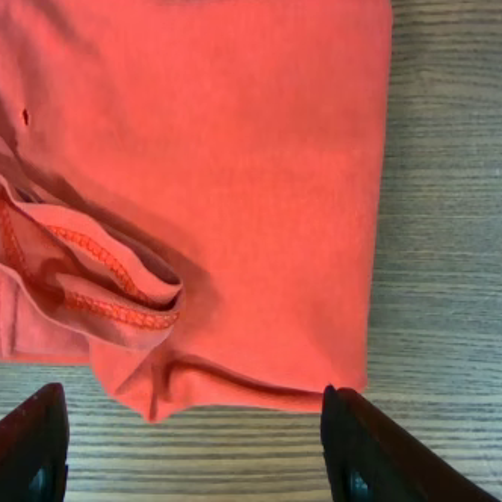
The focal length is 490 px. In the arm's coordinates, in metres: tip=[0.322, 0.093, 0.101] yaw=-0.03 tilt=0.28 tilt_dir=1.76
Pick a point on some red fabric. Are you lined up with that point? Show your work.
Red fabric: pixel (53, 164)
Where the gripper would land: (221, 287)
Error right in the image ≈ -0.061 m
Error up in the image ≈ 0.045 m
Image right, in the arm's axes = (cos(yaw), sin(yaw)) = (cos(-0.03), sin(-0.03)) = (1.000, -0.030)
Image up, in the arm's axes = (-sin(yaw), cos(yaw)) = (0.030, 1.000)
Move = error right · image right + error up · image up = -0.061 · (1.000, -0.030) + 0.045 · (0.030, 1.000) = (-0.060, 0.047) m
New position = tip + move = (0.322, 0.093) + (-0.060, 0.047) = (0.262, 0.140) m
Distance to move = √((-0.060)² + 0.047²) = 0.076 m
Lined up (within 0.02 m)? 0.076 ≥ 0.02, so no
